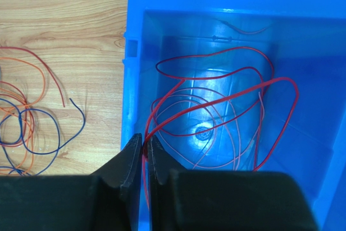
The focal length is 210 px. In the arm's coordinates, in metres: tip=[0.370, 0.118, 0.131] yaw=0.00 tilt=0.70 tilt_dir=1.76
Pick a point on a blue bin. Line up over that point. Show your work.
Blue bin: at (134, 72)
Where the gripper would land: (158, 111)
Error right in the picture ≈ -0.006 m
Error up in the picture ≈ 0.046 m
Picture right, in the arm's axes = (cos(yaw), sin(yaw)) = (cos(0.00), sin(0.00)) = (1.000, 0.000)
Picture up, in the arm's axes = (-sin(yaw), cos(yaw)) = (0.000, 1.000)
Move = error right × picture right + error up × picture up = -0.006 × (1.000, 0.000) + 0.046 × (0.000, 1.000) = (-0.006, 0.046) m
Goal = tip + move = (0.370, 0.118) + (-0.006, 0.046) = (0.364, 0.164) m
Length of the move = √((-0.006)² + 0.046²) = 0.046 m
Lined up to begin with (within 0.02 m)? 0.046 ≥ 0.02, so no
